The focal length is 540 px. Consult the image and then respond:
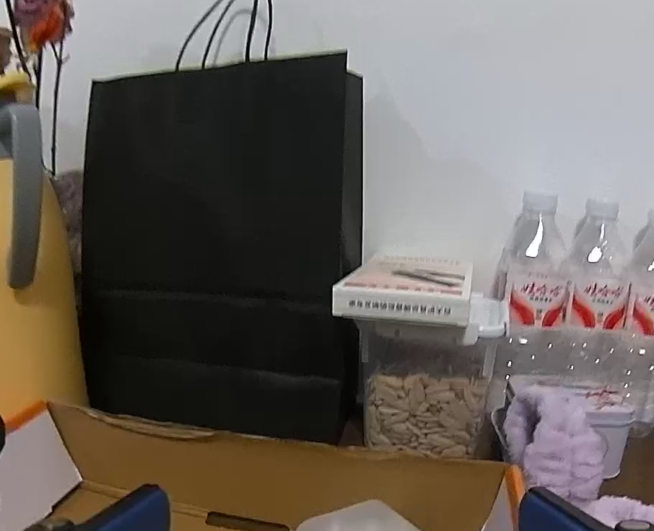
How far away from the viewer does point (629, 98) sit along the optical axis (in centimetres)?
45.3

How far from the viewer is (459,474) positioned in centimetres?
28.2

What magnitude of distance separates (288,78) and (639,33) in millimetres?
351

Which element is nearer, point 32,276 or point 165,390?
point 32,276

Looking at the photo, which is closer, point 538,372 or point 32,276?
point 32,276

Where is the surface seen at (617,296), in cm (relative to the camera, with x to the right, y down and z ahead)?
(26.3, 1.9, 43.8)

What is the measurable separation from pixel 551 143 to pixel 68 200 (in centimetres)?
46.9

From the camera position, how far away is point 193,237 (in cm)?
45.0

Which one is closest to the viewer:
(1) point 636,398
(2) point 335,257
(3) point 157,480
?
(3) point 157,480

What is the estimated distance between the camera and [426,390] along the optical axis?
40.3 cm

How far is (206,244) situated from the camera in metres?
0.45

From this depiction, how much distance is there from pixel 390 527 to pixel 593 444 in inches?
5.93

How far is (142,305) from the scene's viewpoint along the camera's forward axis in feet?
1.52

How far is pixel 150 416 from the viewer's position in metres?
0.47

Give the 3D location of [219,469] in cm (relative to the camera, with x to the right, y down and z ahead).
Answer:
(-7.0, 12.8, 31.9)

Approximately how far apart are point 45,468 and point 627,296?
0.51m

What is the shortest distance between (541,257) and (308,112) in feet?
0.79

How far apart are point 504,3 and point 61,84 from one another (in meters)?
0.50

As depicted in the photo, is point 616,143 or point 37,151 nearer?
point 37,151

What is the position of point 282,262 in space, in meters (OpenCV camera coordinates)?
(-0.035, -0.003, 0.428)

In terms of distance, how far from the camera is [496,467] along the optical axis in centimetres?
27.7

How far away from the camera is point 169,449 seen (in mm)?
327

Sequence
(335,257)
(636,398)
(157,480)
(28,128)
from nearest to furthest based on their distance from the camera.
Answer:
1. (28,128)
2. (157,480)
3. (335,257)
4. (636,398)
